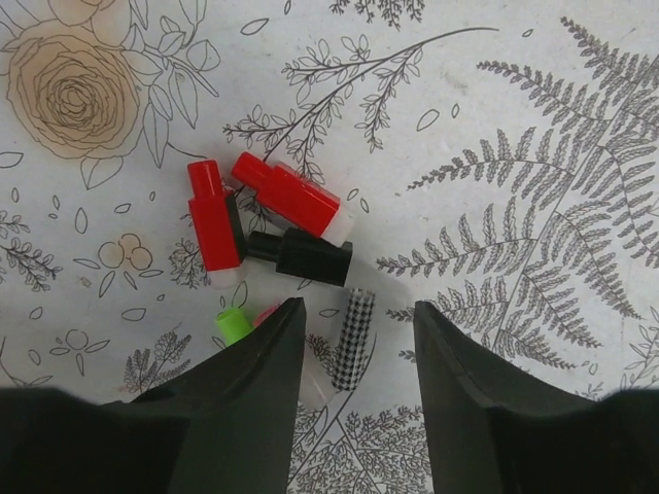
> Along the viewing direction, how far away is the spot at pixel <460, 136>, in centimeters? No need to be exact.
About 14 centimeters.
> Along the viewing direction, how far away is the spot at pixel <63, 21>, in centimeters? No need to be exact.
About 14 centimeters.
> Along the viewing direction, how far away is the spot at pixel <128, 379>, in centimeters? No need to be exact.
About 17 centimeters.
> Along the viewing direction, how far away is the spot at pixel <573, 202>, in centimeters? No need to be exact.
About 14 centimeters.
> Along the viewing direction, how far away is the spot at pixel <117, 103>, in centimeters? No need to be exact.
About 14 centimeters.
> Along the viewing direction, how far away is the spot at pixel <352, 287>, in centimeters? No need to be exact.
About 16 centimeters.
